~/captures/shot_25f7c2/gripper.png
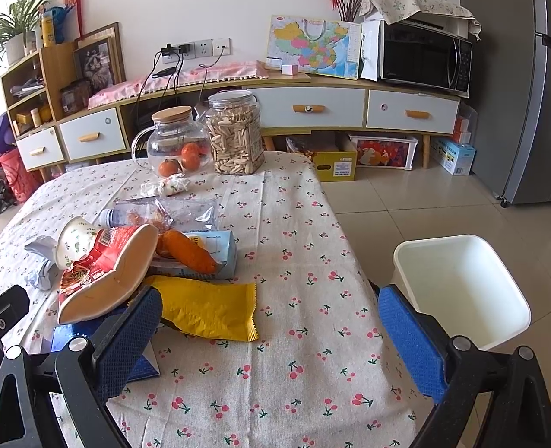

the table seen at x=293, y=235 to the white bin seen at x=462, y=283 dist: 38.8 cm
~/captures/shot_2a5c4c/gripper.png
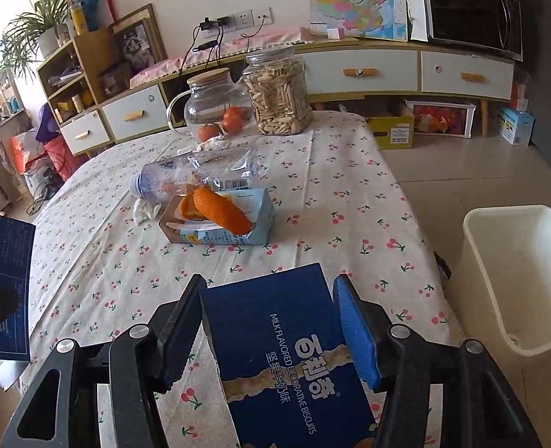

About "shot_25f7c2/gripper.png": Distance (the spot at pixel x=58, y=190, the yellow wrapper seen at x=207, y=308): 57.2 cm
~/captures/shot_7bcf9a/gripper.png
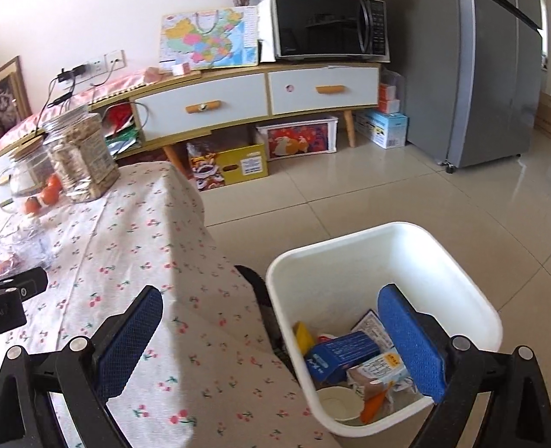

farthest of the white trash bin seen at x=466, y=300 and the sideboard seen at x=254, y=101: the sideboard
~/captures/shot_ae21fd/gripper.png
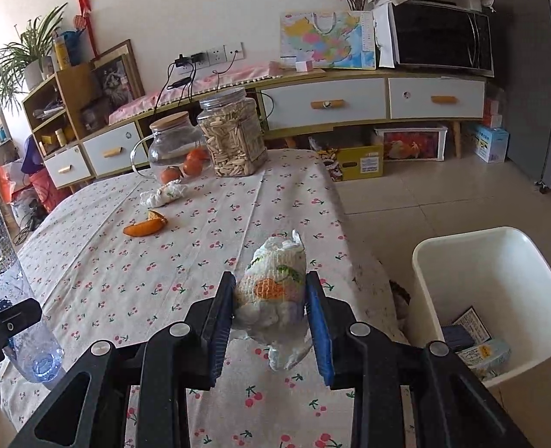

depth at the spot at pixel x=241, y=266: 29.0 cm
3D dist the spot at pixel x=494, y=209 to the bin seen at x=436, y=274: 63.5 cm
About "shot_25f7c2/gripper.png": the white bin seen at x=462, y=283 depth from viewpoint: 44.6 cm
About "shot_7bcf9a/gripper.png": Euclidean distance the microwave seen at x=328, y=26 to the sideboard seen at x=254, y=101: 39.7 cm
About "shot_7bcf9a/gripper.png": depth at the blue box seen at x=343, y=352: 35.7 cm
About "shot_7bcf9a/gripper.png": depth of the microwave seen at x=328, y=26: 73.6 cm
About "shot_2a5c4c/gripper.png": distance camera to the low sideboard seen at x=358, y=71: 82.0 cm
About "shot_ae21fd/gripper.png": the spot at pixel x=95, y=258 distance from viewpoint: 35.6 cm
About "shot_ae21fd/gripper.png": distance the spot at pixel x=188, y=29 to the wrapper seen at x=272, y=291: 134.5 cm
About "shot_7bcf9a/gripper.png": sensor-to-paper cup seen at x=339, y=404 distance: 32.0 cm
